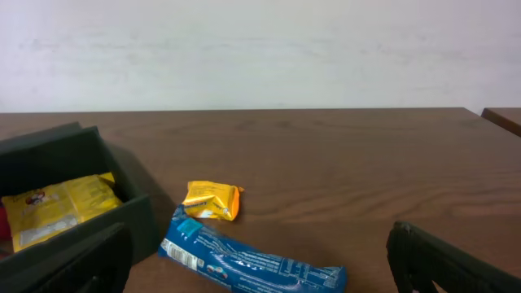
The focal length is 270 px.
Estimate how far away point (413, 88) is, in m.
0.606
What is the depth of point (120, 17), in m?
0.514
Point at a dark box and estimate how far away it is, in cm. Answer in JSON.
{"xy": [62, 154], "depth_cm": 33.9}
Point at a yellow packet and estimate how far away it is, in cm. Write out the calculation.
Location: (210, 203)
Opposite edges: (187, 196), (239, 205)
Size in pixels = √((239 − 187)² + (205 − 196)²) = 53 px
True size ≈ 6.2 cm
Depth = focal length × true size ÷ size in pixels = 270 × 6.2 ÷ 53 = 31.6 cm
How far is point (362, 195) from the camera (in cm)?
35.7
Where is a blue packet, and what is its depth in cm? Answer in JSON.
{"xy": [248, 271], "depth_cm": 22.2}
